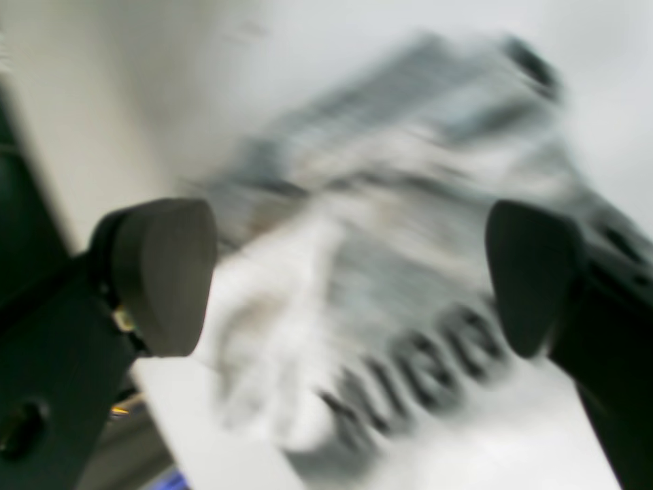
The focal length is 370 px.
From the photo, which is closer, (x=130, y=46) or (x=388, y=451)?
(x=388, y=451)

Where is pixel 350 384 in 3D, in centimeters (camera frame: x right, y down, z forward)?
(1.5, 8.2, 22.0)

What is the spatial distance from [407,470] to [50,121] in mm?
357

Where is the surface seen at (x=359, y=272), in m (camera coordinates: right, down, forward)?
(0.020, 0.017, 0.227)

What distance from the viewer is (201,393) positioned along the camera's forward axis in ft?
0.799

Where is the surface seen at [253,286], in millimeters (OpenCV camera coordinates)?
(-46, 27, 243)

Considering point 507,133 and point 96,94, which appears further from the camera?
point 96,94

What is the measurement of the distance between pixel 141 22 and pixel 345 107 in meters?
0.181

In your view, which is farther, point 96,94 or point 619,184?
point 96,94

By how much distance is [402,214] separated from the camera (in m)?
0.224

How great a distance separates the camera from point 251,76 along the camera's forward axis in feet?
0.864

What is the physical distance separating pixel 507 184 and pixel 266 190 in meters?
0.149

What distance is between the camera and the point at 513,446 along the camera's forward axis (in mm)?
196

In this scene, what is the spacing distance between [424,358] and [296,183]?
0.134 metres

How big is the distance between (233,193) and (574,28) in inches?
9.21

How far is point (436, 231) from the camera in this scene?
0.218 m

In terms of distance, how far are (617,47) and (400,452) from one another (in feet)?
0.870

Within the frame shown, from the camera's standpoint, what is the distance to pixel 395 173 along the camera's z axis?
22.8 centimetres

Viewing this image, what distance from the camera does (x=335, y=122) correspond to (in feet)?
0.796

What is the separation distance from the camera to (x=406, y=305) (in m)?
0.217

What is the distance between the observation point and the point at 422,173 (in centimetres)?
22.4
